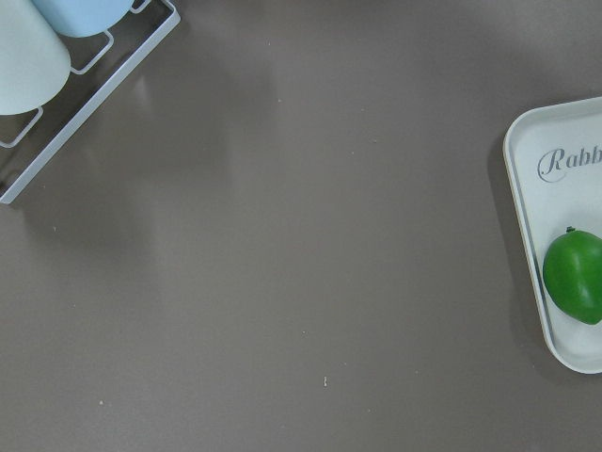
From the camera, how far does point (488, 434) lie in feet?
1.187

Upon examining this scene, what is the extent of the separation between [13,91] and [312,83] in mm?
227

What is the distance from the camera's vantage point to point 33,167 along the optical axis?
37.9 cm

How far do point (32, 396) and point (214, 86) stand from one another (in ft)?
1.021

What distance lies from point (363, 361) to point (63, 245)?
0.911 ft

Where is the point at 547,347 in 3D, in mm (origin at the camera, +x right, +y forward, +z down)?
(207, 366, 100)

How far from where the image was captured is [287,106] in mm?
386

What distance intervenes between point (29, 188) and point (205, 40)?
0.669 ft

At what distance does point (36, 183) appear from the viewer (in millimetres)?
387

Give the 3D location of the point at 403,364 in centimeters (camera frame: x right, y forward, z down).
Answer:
(8.6, 36.8, 11.4)

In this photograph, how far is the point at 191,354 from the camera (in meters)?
0.372

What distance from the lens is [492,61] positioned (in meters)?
0.385

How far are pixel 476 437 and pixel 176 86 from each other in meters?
0.396

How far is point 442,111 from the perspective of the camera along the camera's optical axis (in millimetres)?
383

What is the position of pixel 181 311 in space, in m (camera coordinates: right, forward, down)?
(-0.103, 0.375, 0.071)

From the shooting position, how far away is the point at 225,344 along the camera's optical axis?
0.372 m

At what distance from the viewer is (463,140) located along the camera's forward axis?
380mm

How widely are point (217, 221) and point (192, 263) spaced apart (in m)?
0.042
